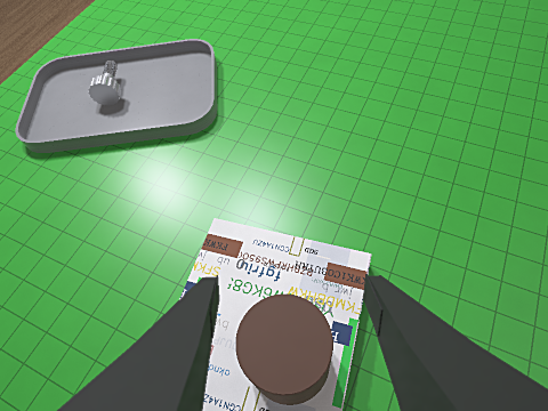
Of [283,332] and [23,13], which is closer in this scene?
[283,332]

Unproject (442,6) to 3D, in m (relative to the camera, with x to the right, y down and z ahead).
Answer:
(0.247, -0.293, 0.576)

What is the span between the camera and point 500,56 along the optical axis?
1.670ft

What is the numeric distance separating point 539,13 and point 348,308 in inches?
20.39

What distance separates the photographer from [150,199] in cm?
43.7

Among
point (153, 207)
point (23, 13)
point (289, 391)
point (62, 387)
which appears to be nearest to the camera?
point (289, 391)

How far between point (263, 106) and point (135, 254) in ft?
0.789

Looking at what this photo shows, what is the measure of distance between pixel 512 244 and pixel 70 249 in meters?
0.446

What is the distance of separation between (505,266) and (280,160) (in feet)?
0.818

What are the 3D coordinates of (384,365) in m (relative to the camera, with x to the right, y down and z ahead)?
(0.092, 0.134, 0.326)

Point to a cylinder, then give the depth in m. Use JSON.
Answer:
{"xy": [285, 348], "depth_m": 0.253}

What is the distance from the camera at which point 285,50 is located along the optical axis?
0.554 meters

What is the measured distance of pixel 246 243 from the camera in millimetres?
371

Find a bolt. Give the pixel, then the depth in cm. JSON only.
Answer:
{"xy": [105, 86], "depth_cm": 49.3}

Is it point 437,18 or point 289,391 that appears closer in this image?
point 289,391

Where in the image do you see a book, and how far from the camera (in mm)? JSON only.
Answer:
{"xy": [267, 273], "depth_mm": 353}

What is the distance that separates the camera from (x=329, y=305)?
33.3cm

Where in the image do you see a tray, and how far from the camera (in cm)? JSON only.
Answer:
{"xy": [143, 101], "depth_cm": 52.0}

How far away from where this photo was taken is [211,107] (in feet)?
1.574

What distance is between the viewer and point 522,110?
45.8 centimetres

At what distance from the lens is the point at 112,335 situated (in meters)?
0.359
